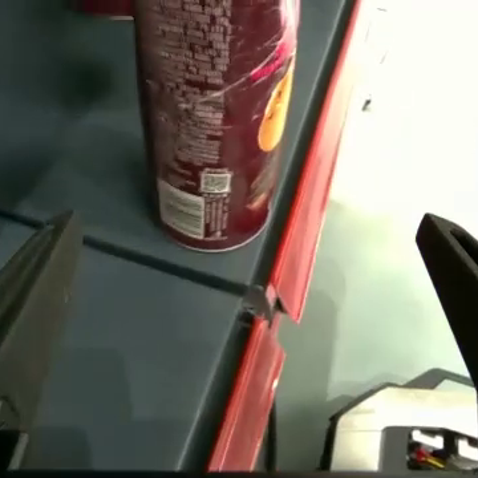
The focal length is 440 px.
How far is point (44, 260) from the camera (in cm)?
10.1
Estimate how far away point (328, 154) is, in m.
0.307
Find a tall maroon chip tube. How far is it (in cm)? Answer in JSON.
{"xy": [215, 44], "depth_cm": 14.6}
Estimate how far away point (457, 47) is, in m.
1.699
